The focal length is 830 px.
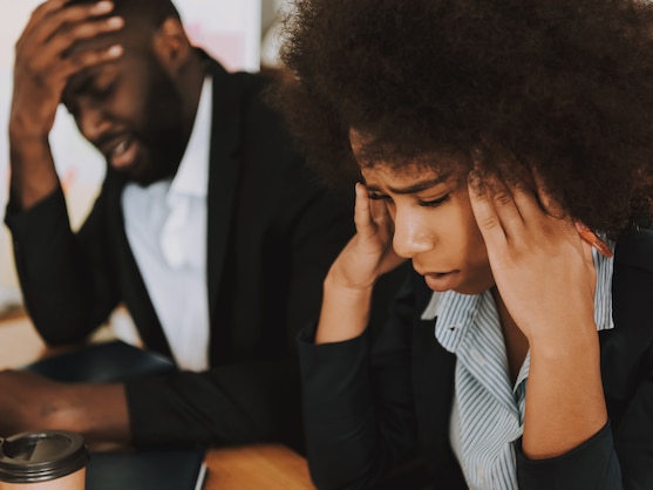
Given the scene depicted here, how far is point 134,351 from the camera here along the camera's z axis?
144 cm

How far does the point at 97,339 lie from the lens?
1.72 m

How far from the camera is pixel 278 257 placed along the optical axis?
146cm

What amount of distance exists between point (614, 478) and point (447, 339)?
0.29m

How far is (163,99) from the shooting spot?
59.4 inches

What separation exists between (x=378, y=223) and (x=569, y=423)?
0.38 m

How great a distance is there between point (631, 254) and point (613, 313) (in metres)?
0.07

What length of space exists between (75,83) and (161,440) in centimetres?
68

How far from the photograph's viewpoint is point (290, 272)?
57.7 inches

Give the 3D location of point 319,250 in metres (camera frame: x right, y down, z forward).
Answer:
(-0.01, 0.01, 1.39)

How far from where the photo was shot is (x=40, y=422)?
3.55 feet

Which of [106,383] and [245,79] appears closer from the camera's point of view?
[106,383]

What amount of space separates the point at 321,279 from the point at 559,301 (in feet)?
1.92

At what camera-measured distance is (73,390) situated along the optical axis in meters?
1.11

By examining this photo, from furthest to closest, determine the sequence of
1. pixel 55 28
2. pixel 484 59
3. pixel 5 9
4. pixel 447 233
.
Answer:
pixel 5 9 > pixel 55 28 > pixel 447 233 > pixel 484 59

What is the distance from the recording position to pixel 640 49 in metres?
0.78

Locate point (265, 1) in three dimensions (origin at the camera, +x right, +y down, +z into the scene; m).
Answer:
(-0.19, -0.77, 2.64)

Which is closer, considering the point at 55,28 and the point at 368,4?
the point at 368,4

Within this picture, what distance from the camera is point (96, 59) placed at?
142 cm

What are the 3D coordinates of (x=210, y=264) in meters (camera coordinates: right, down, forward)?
(-0.20, 0.03, 1.44)

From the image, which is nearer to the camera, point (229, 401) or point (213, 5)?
point (229, 401)

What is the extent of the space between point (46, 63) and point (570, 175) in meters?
0.98

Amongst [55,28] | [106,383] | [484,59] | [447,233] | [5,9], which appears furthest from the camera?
[5,9]
